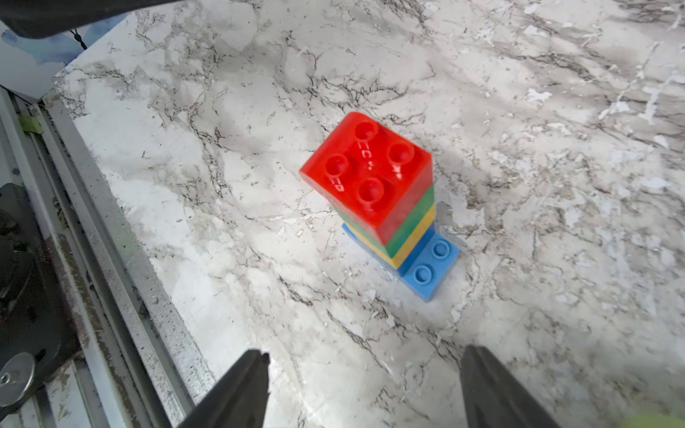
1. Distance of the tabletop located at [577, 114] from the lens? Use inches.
That's 7.4 inches.
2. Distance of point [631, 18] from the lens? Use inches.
That's 7.9 inches.
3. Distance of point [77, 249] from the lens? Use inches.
That's 11.5 inches.
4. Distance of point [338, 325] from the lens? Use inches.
That's 7.3 inches.
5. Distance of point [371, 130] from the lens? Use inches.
That's 4.4 inches.
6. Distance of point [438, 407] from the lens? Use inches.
That's 6.2 inches.
